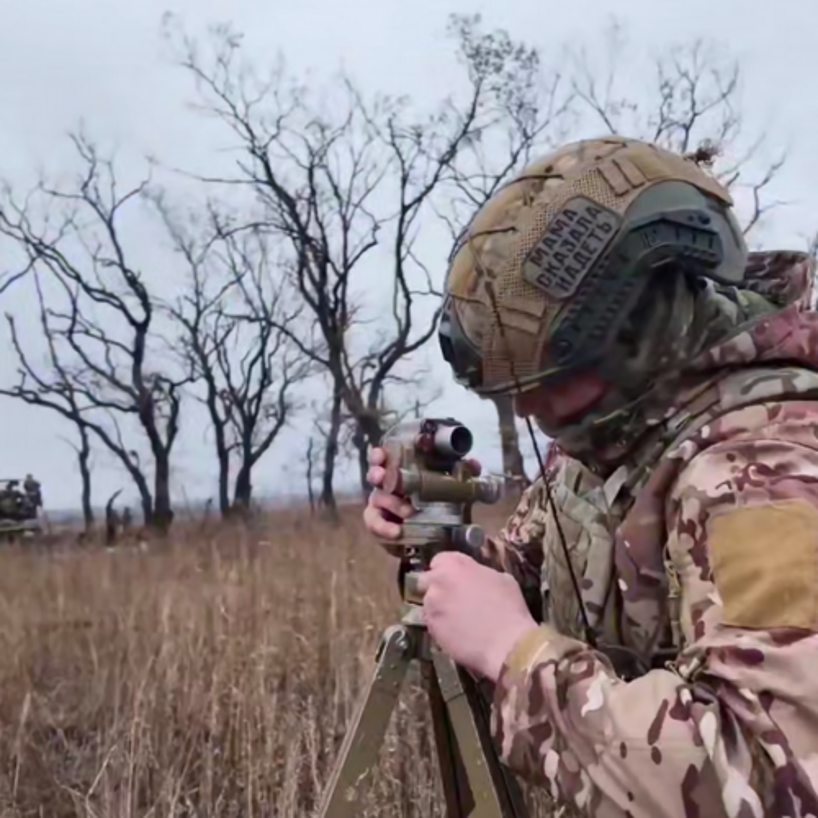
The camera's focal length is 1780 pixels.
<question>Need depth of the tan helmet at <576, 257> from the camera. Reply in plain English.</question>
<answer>That's 1.53 m.</answer>
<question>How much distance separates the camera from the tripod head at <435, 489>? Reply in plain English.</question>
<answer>Around 1.65 m.</answer>
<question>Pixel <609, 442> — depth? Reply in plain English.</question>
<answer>I'd estimate 1.59 m.</answer>
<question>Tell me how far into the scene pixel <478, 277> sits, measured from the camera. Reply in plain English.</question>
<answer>Estimated at 1.58 m.</answer>
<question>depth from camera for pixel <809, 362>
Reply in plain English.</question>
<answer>Roughly 1.52 m from the viewpoint.</answer>
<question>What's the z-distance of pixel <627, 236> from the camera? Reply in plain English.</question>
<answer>Estimated at 1.52 m.</answer>
